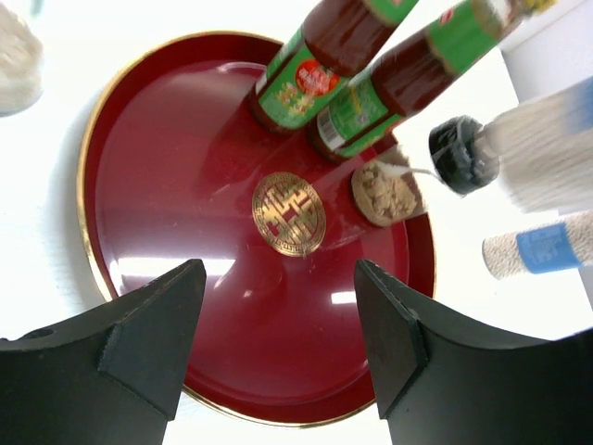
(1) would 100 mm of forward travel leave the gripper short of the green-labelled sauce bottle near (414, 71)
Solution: yes
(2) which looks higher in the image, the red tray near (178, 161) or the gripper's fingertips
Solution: In the image, the red tray near (178, 161) appears higher than the gripper's fingertips.
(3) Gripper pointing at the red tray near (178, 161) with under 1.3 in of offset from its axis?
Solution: no
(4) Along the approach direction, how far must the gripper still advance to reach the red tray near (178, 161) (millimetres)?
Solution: It's 113 mm.
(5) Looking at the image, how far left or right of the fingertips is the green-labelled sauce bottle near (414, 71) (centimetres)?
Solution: 8.8 cm to the right, more or less.
